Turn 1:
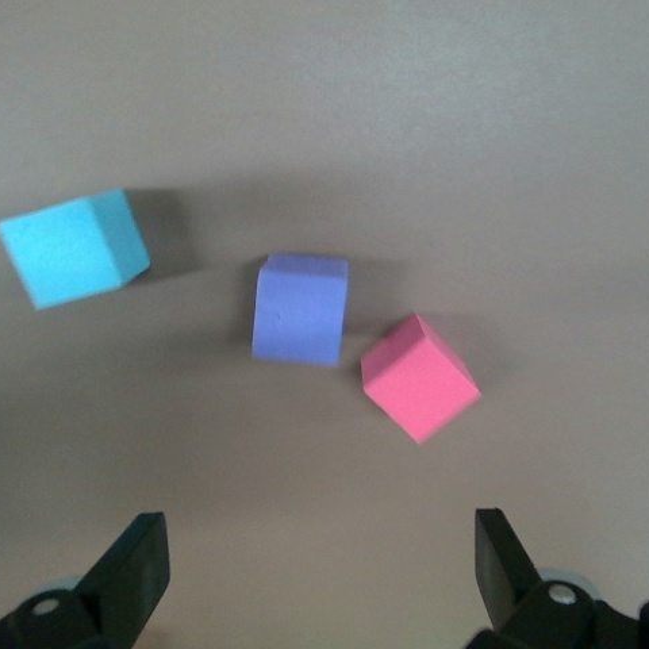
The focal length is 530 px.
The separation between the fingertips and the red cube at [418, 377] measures 21.3 centimetres.
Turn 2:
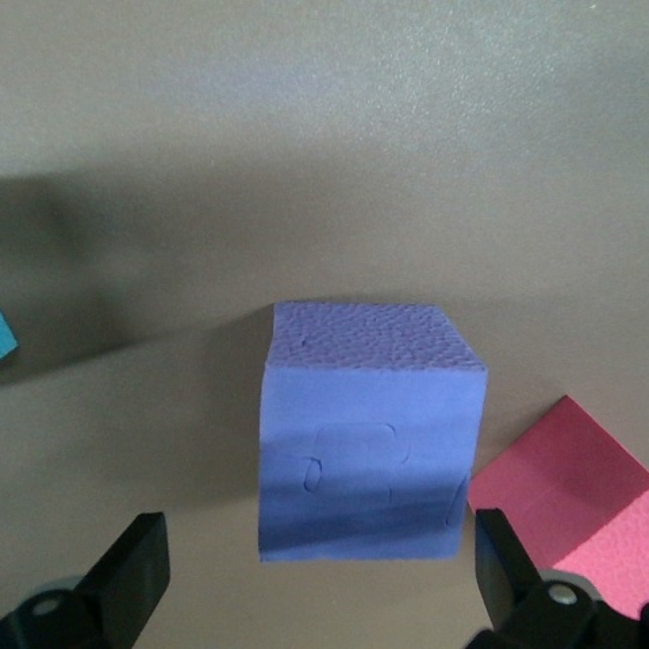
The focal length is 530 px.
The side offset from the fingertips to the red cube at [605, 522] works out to 8.7 centimetres right.
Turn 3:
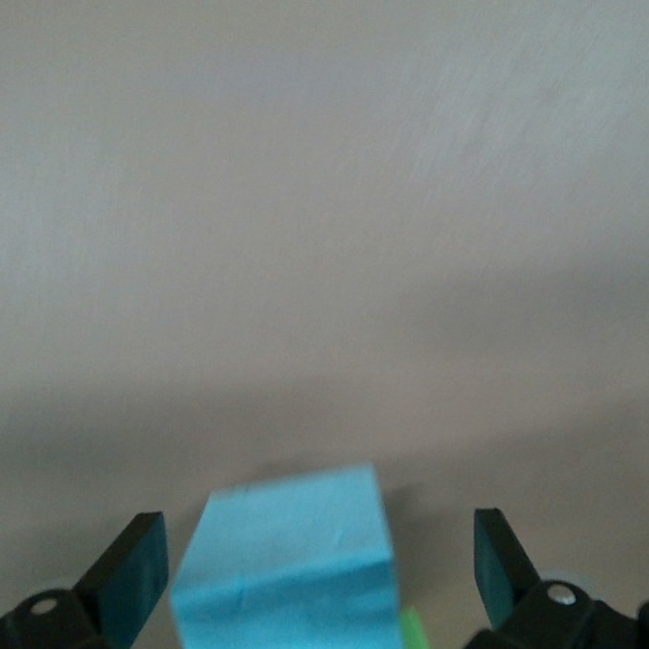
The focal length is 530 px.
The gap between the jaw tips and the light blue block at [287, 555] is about 2.8 centimetres.
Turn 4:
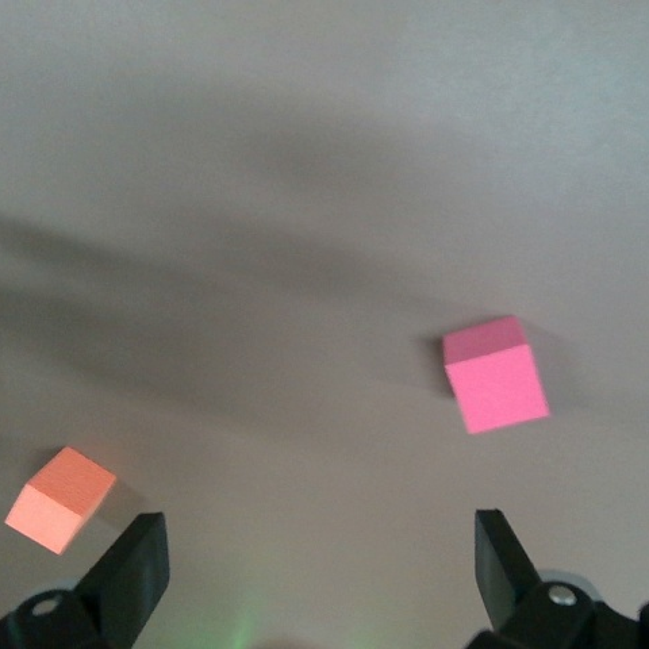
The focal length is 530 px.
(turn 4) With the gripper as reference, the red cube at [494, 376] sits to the right.
